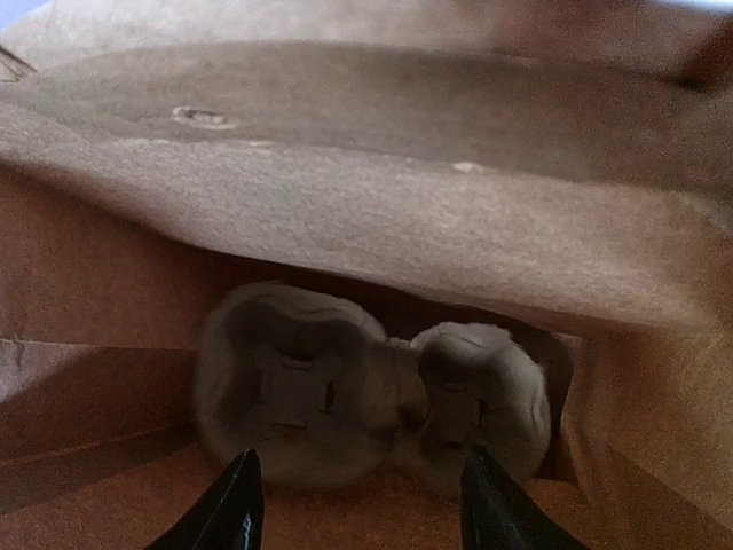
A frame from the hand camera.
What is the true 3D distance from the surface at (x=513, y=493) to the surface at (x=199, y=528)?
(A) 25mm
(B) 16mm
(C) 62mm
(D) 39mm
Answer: C
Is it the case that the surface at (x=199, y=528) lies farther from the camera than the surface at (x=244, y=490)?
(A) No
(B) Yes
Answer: A
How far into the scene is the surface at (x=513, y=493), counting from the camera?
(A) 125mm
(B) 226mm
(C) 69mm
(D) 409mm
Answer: C
